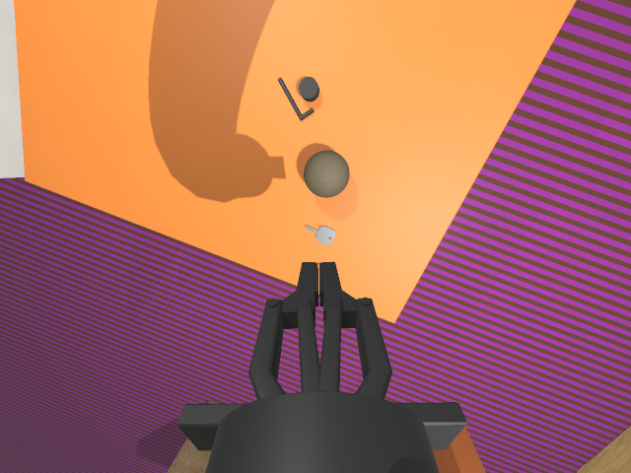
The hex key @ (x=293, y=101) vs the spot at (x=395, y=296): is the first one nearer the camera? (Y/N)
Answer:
Y.
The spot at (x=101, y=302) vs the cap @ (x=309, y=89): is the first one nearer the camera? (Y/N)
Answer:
N.
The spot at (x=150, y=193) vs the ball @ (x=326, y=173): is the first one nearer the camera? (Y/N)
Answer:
N.
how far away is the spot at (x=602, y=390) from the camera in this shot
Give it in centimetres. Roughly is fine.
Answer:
124 cm.
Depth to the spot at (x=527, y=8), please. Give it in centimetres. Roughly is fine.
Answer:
25 cm.
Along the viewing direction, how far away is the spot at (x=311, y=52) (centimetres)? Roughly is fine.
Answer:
28 cm.
